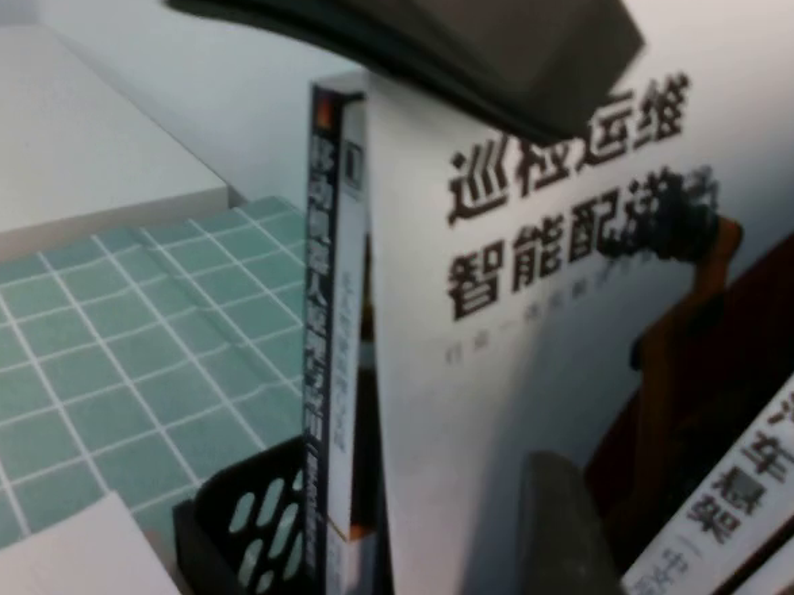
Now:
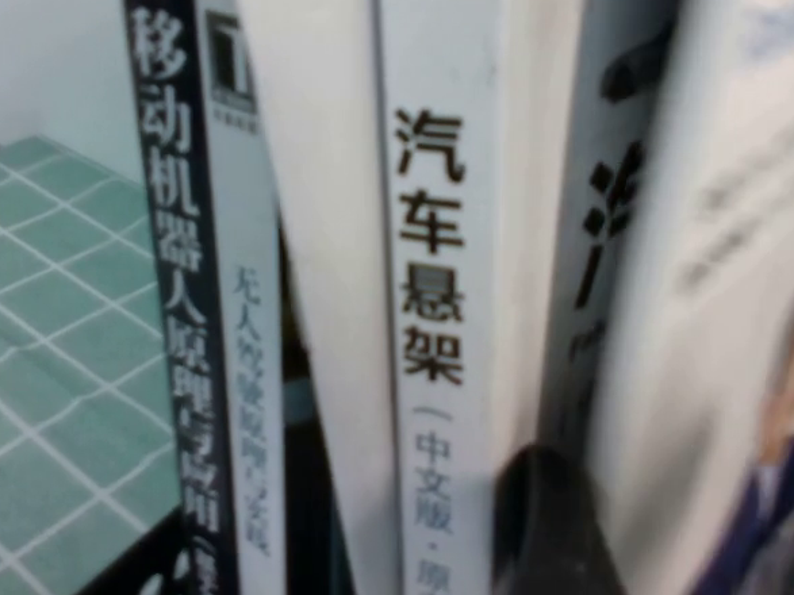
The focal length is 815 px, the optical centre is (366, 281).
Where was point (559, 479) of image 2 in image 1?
on the gripper
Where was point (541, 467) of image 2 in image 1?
on the gripper
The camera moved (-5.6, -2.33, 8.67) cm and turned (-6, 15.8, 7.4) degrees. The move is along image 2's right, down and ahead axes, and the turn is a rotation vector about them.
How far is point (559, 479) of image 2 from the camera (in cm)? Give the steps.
In image 1: it moves with the camera, so can't triangulate
Depth by eye: about 10.1 cm
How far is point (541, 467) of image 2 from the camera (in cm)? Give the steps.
In image 1: it moves with the camera, so can't triangulate
Depth by eye: about 10.4 cm
